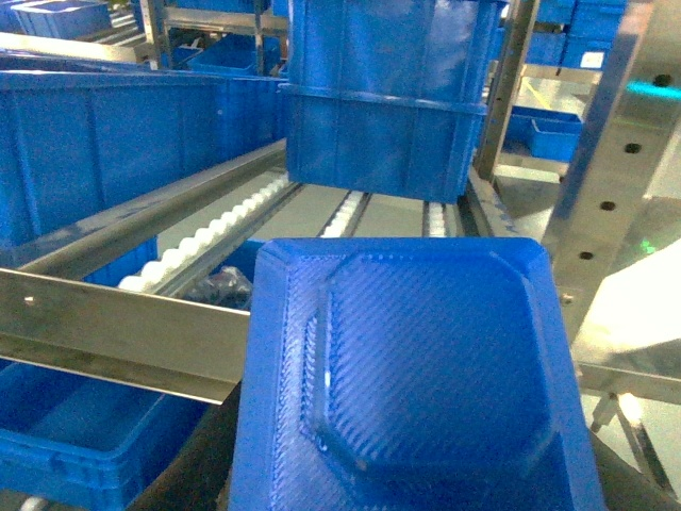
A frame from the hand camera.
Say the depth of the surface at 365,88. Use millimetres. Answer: 719 millimetres.
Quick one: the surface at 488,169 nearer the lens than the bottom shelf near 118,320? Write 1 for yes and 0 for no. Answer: 0
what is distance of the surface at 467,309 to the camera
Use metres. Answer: 0.06 metres.
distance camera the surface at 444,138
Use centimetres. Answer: 74 centimetres.
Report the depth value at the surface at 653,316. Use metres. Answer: 0.59 metres.
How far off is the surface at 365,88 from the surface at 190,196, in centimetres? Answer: 34 centimetres.
